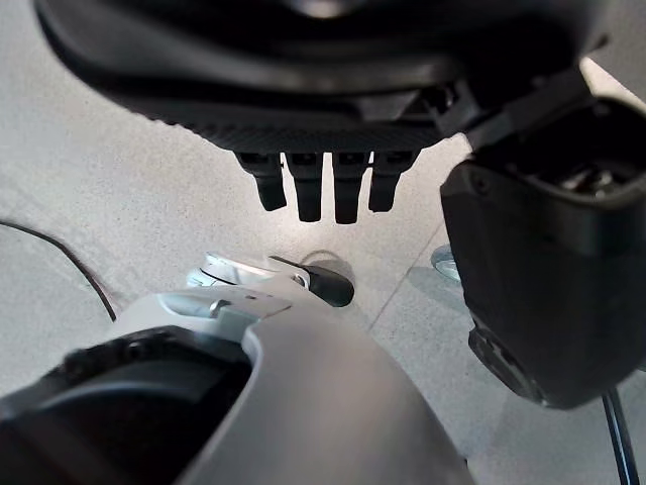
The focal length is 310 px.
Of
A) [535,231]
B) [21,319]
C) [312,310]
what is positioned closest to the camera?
[535,231]

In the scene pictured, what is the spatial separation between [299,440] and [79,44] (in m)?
0.071

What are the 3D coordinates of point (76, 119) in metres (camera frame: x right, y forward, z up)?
(-0.487, 0.560, 0.244)

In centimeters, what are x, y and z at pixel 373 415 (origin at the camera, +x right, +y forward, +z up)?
(0.8, 6.5, -3.5)

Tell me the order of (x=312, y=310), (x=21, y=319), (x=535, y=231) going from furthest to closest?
(x=21, y=319)
(x=312, y=310)
(x=535, y=231)

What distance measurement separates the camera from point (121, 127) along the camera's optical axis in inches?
22.30

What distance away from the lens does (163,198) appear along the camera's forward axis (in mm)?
571

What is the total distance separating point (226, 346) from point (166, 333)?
15 millimetres

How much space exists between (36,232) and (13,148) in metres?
0.165

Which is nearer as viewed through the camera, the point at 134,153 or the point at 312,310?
the point at 312,310

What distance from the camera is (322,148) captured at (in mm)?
74

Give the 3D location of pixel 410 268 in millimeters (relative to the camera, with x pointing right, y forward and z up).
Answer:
(144, 610, -33)

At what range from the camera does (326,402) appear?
0.061 m

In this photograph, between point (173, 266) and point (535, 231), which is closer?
point (535, 231)

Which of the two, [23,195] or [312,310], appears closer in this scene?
[312,310]

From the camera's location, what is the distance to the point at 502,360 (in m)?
0.076

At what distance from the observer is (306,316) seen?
93 millimetres

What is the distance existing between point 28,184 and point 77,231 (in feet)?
0.408

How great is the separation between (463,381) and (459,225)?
65.4cm

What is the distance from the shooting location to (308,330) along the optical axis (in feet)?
0.272

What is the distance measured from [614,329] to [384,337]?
1.876 feet

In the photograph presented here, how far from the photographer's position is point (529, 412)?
0.633 meters

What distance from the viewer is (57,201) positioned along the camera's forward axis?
1.826ft
